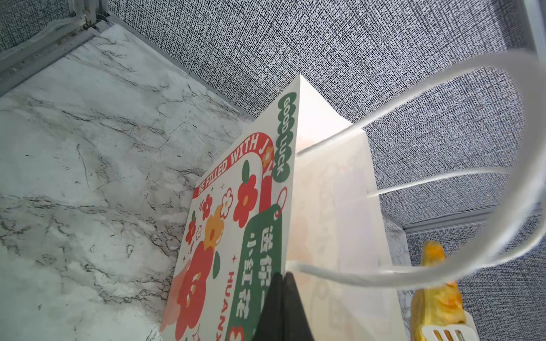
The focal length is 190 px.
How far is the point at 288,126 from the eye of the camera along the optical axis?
13.2 centimetres

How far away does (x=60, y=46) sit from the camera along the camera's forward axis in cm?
30.1

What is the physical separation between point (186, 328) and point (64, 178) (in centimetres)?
24.1

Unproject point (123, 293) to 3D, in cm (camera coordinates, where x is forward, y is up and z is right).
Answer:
(24.0, -14.1, -19.7)

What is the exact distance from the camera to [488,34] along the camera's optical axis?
327 millimetres

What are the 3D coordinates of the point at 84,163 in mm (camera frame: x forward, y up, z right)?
(260, 14, -266)

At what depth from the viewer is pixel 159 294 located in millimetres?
260

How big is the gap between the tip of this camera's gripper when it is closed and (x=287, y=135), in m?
0.08

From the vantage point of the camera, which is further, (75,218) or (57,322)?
(75,218)

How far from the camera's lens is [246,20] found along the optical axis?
362 mm

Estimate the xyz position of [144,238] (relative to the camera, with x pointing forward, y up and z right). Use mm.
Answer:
(271, -86, -193)

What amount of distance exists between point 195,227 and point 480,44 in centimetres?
55.2

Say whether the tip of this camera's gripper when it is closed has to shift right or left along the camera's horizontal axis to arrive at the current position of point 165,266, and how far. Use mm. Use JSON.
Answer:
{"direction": "left", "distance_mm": 164}

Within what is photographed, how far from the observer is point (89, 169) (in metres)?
0.26

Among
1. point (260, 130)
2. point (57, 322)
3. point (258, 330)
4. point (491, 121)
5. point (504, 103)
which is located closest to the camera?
point (258, 330)

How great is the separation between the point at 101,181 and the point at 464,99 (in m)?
0.69

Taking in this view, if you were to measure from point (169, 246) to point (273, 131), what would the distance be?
0.822 ft

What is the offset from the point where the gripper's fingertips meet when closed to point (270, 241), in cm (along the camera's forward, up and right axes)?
(1.1, 1.5, -0.5)

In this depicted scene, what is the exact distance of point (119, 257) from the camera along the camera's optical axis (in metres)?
0.25

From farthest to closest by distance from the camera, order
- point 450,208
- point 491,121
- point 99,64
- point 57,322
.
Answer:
point 450,208
point 491,121
point 99,64
point 57,322

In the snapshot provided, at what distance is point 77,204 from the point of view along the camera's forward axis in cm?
24.1

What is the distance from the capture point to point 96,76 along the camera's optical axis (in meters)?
0.31

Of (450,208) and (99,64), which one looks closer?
(99,64)

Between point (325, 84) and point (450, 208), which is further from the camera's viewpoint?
point (450, 208)

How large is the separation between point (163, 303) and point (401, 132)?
1.994 ft

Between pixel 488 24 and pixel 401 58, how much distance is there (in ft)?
0.40

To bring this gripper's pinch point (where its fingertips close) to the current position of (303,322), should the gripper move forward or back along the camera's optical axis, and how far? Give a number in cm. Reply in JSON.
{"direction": "back", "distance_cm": 3.1}
